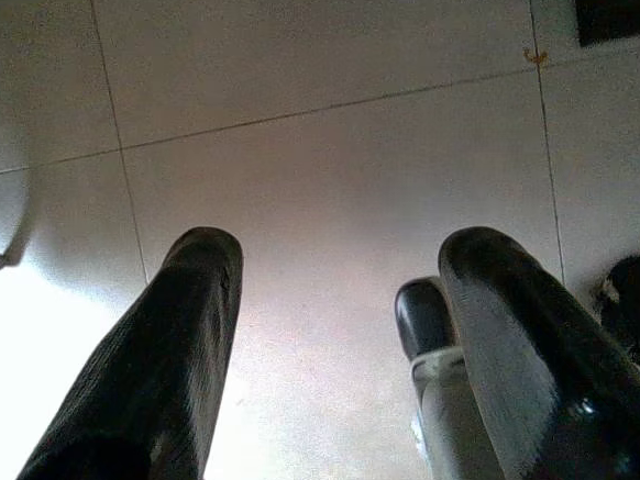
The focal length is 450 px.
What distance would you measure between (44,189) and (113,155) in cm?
12.1

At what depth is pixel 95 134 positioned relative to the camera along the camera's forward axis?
2.049ft

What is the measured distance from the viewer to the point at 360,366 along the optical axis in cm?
63.2

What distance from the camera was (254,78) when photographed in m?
0.591

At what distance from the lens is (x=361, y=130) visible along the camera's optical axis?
58.9 cm

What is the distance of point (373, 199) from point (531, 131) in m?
0.220

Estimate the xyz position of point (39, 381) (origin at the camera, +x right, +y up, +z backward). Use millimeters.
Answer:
(-435, -219, -684)

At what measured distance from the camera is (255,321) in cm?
64.1

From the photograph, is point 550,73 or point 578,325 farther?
point 550,73

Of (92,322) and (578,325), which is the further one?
(92,322)

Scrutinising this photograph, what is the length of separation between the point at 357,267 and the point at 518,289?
21.28 inches

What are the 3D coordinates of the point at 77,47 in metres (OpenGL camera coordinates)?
(-0.341, 0.270, -0.613)

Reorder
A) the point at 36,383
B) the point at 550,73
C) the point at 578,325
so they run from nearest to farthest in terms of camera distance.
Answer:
1. the point at 578,325
2. the point at 550,73
3. the point at 36,383

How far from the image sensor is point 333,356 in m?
0.635

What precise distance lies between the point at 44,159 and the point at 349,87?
17.73 inches

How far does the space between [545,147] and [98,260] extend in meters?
0.637

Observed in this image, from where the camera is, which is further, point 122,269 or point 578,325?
point 122,269

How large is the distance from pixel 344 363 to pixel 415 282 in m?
0.151

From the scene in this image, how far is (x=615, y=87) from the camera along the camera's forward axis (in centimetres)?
55.7

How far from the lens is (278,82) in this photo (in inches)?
23.19

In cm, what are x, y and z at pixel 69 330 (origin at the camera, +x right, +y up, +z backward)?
(-37.8, -13.6, -66.7)

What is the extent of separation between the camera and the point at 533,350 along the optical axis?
6.5 cm

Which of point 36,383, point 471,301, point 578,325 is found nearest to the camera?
point 578,325
